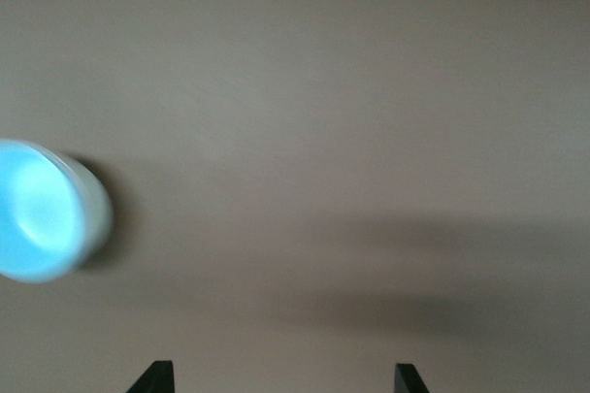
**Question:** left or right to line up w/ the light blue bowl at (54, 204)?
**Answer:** Left

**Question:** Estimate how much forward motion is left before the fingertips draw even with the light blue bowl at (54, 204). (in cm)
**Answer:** About 21.8 cm

